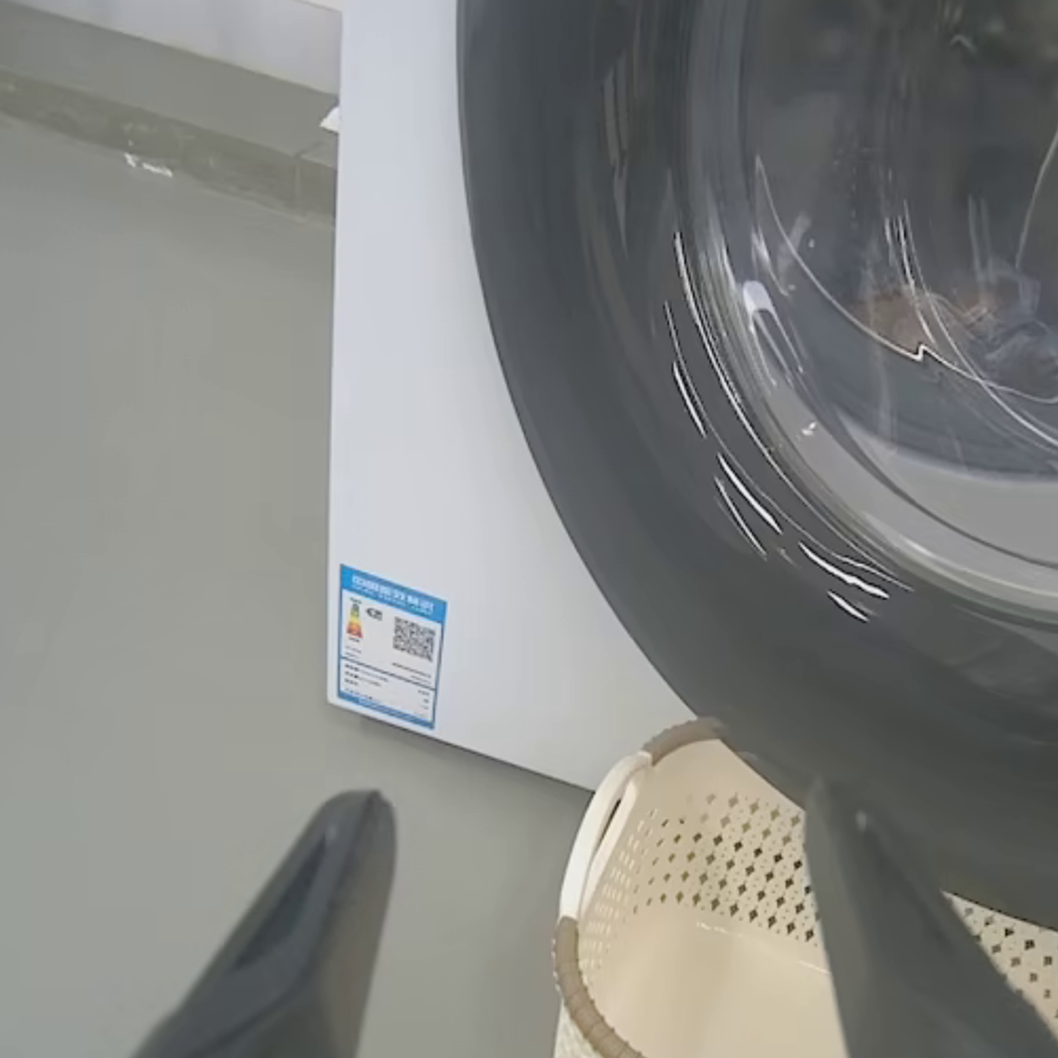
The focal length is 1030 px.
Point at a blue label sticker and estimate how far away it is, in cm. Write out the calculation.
Pixel: (389, 619)
Endpoints: (334, 641), (441, 653)
Span in pixels = √((441 - 334)² + (653 - 641)²) = 108 px
Actual span ≈ 6.7 cm
Depth = focal length × actual span / span in pixels = 1030 × 6.7 / 108 = 63.9 cm
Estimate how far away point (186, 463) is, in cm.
83.1
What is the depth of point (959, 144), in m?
0.404
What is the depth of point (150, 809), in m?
0.586
